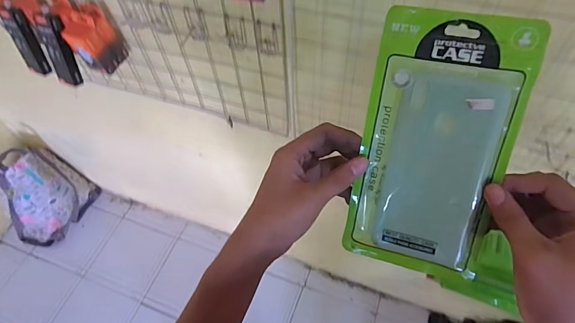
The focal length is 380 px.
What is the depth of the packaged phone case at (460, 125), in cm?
30.4
